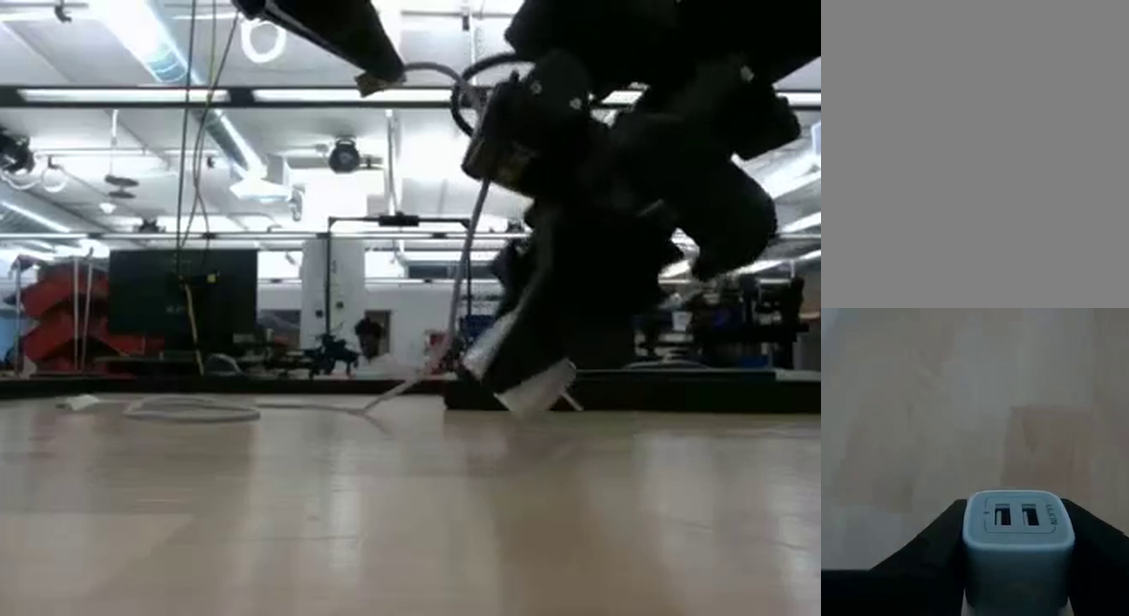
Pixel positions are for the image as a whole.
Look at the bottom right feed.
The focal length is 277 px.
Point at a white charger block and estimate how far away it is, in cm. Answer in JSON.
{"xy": [1018, 543], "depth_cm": 7.1}
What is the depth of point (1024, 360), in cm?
15.8
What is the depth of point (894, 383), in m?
0.158
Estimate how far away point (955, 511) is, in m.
0.091
